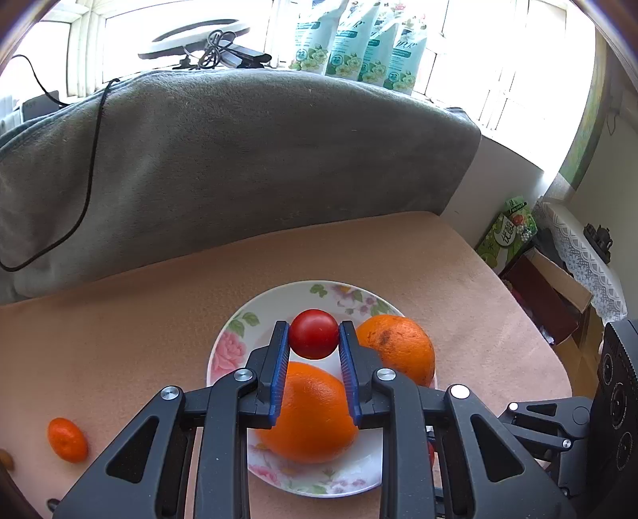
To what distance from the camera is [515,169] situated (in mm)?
441

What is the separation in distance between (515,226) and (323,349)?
73.1 centimetres

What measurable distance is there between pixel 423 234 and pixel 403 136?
0.522 feet

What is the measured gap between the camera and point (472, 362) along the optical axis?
21.5 centimetres

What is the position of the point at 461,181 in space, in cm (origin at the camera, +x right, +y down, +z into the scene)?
(28.2, -16.1, 38.9)

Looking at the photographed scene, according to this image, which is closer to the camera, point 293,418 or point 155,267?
point 293,418

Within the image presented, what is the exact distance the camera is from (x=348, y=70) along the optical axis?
1.064ft

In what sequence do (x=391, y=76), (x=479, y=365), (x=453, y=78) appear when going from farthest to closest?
(x=453, y=78) → (x=391, y=76) → (x=479, y=365)

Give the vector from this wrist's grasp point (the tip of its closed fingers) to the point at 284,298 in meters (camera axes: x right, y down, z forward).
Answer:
(-0.026, -0.006, 0.082)

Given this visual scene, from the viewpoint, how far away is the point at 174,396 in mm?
63

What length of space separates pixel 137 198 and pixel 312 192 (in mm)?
178

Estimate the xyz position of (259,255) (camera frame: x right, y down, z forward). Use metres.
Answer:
(-0.060, -0.011, 0.262)

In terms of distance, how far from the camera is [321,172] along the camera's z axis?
0.244 metres

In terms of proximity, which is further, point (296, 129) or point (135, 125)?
point (296, 129)

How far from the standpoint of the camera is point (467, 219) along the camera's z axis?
517 mm

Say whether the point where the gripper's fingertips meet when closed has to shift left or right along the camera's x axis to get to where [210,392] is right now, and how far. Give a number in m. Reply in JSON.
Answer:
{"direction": "left", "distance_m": 0.034}

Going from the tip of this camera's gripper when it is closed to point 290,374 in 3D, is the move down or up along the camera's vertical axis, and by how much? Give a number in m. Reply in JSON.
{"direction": "down", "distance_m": 0.030}

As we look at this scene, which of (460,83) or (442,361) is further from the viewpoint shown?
(460,83)

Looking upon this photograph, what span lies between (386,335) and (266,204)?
0.169 meters

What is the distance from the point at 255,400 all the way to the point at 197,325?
159 millimetres

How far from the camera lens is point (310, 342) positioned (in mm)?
109

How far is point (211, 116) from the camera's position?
0.496 feet

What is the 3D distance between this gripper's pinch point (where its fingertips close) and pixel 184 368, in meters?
0.130

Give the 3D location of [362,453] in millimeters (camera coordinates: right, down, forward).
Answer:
(36, 139, 140)

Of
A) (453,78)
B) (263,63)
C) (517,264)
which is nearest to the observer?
(263,63)

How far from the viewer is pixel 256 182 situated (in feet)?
0.698

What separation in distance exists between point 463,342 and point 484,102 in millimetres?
1904
